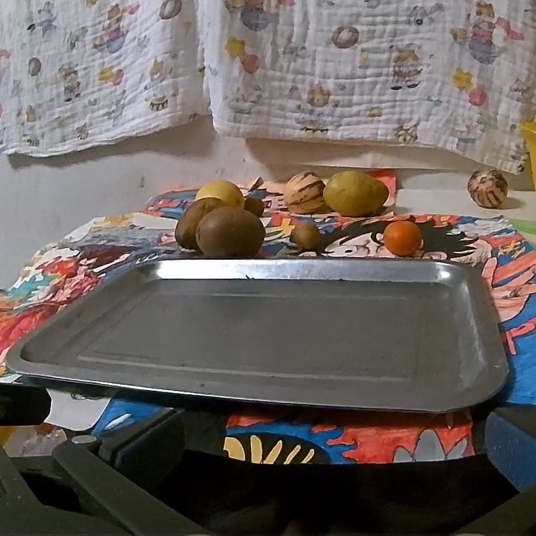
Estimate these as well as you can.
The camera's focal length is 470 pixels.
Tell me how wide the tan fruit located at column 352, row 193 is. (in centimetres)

7.3 cm

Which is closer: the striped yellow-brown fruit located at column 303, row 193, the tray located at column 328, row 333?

the tray

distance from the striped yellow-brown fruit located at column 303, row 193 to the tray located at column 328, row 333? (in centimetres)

28.8 cm

